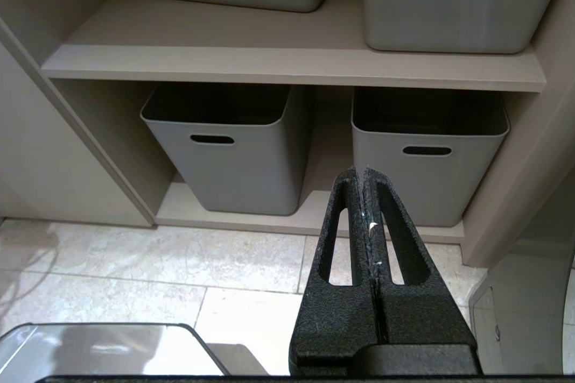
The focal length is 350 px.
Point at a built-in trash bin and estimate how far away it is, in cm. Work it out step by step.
Position in the image: (420, 155)
Opposite edges: (353, 154), (491, 159)
Apparent span = √((491 - 353)² + (159 - 154)²) = 138 px
Physical span ≈ 23.0 cm
Distance from the camera = focal length × physical span / apparent span = 350 × 23.0 / 138 = 58.3 cm
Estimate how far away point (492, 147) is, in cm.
55.6
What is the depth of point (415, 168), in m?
0.613
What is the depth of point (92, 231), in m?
0.846
